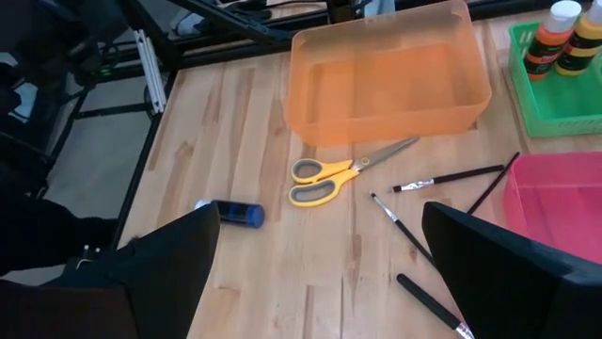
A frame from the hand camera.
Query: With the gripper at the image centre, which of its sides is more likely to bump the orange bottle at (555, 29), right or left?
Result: Right
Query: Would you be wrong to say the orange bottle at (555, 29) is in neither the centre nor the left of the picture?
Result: No
